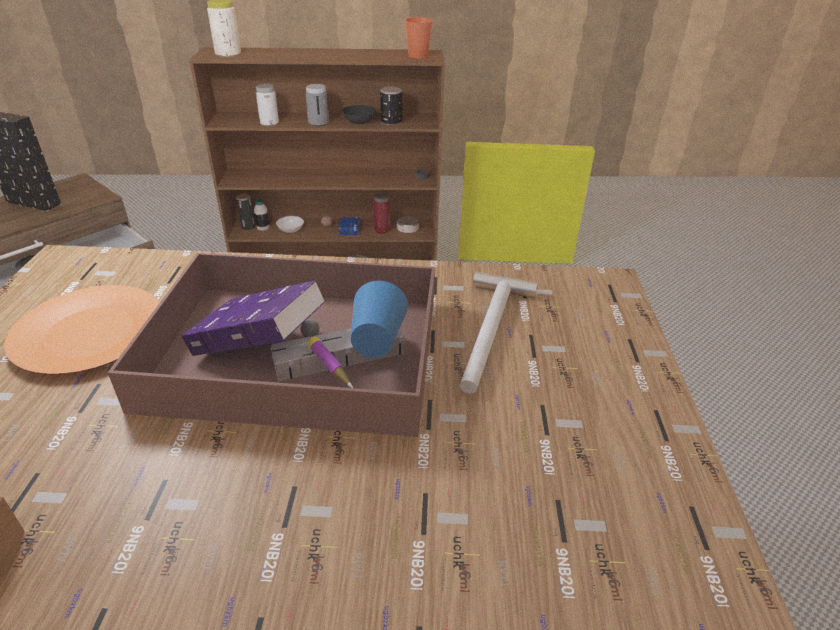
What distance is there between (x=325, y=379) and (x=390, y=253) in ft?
5.490

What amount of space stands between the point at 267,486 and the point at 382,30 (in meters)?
2.638

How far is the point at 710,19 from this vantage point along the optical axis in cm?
287.5

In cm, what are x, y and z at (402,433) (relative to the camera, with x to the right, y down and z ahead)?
(-2.3, 15.6, 78.8)

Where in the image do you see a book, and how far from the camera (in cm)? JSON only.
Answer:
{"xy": [255, 319], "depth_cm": 81.5}

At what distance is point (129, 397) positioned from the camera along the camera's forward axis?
0.792 meters

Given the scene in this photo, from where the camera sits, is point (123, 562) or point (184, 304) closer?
point (123, 562)

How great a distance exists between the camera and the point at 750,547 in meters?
0.669

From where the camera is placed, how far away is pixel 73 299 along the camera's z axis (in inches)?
39.32

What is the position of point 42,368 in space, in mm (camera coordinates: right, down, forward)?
(-540, 77, 859)

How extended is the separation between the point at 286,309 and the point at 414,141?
154.5 centimetres

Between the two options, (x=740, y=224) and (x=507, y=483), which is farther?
(x=740, y=224)

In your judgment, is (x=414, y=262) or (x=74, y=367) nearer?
(x=74, y=367)

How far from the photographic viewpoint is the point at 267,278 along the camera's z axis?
1021mm

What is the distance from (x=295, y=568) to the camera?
63.9 centimetres

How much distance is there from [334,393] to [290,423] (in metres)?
0.090

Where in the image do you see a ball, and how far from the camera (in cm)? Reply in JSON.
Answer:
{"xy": [309, 328], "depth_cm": 92.5}

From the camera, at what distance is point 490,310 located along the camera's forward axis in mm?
978

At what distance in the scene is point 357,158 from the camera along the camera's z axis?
2.253m
